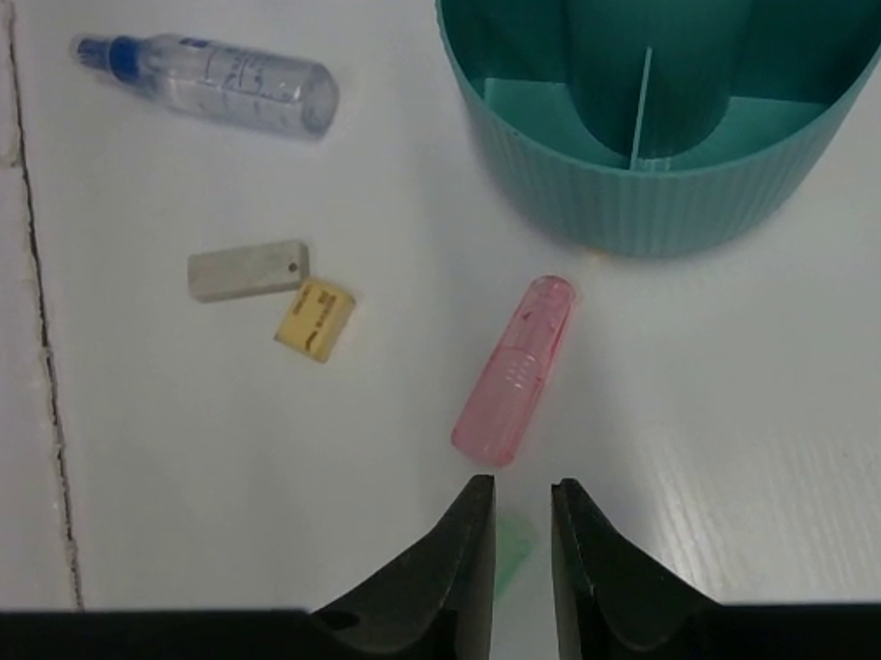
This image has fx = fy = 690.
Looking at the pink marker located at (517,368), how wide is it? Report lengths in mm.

25

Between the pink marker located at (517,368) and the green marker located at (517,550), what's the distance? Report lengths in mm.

74

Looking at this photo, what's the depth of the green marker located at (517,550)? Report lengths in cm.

27.4

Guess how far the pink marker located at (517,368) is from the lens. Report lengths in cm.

28.3

